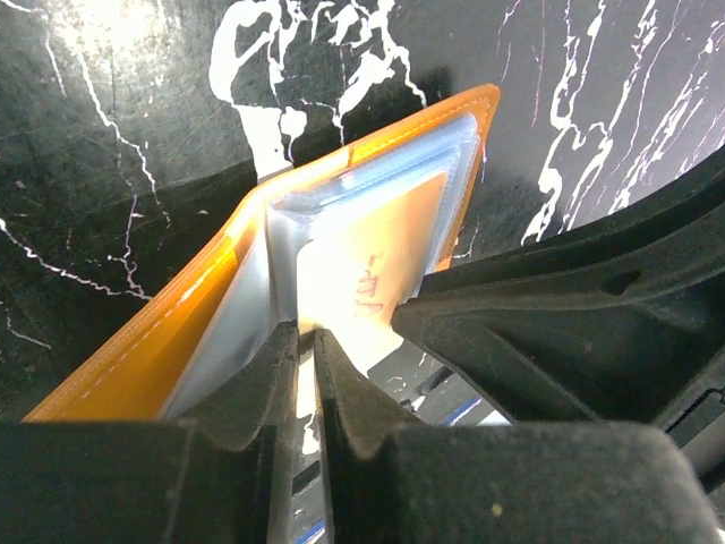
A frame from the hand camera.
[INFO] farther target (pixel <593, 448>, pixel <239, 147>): pixel <239, 147>
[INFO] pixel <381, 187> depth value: 13.5 cm
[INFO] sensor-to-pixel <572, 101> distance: 21.1 cm
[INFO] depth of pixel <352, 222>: 13.1 cm
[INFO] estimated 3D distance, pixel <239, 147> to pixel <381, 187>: 4.1 cm
